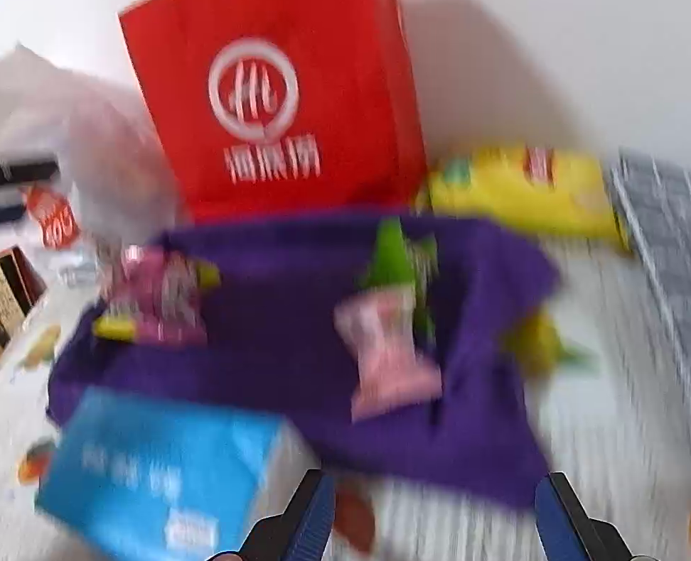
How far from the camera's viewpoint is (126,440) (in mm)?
196

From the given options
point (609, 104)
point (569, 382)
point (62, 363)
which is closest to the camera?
point (569, 382)

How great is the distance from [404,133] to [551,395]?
22.9cm

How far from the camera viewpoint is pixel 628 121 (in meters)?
0.364

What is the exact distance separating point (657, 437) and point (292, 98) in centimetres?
33.9

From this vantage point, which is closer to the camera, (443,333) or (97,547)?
(97,547)

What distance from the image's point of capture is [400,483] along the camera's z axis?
0.204 meters

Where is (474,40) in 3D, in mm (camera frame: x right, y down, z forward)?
(109, -240, 370)

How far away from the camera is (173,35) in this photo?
1.003ft

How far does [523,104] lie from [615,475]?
0.358m

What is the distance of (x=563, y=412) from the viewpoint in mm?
214

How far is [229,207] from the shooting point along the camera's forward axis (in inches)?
16.17

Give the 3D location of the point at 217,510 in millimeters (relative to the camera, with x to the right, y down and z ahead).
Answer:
(-57, 91, 158)

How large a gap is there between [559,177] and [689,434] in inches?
9.53

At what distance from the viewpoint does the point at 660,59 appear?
1.028 ft

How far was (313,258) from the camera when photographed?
0.381 meters

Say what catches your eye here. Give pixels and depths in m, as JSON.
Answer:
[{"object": "blue box", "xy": [163, 476], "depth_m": 0.175}, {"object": "cloth", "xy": [284, 325], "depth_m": 0.324}]

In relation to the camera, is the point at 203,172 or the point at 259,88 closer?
the point at 259,88
